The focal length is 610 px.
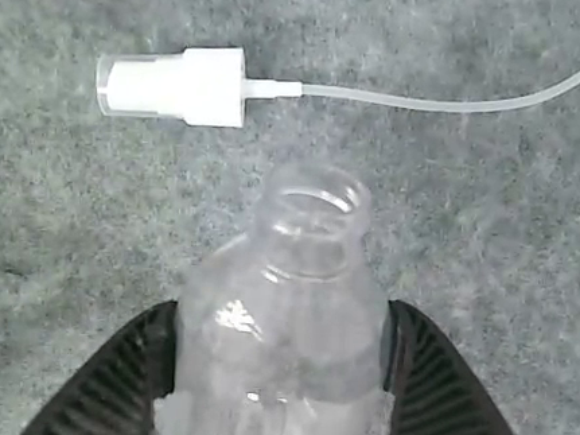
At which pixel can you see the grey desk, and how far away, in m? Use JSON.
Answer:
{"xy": [556, 280], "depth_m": 0.216}

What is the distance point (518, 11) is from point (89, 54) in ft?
0.459

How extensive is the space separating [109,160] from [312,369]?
0.346 ft

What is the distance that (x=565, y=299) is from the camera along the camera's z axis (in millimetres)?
217

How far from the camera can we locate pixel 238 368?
133 millimetres

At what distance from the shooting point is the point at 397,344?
128 millimetres

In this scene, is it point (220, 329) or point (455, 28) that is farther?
point (455, 28)

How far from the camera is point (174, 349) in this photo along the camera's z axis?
126mm

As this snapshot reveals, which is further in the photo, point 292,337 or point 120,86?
point 120,86

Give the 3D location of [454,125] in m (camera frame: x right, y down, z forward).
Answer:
(0.056, -0.031, 0.205)

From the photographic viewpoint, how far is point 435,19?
19.9 centimetres

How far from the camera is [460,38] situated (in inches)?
7.90

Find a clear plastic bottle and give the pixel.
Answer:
(277, 373)

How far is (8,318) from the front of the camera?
205 mm

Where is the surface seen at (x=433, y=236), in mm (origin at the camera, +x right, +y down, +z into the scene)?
(50, 7, 211)

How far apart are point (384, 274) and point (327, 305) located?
0.267ft

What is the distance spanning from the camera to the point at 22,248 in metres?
0.202

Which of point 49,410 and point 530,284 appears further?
point 530,284

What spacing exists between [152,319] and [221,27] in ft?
0.356
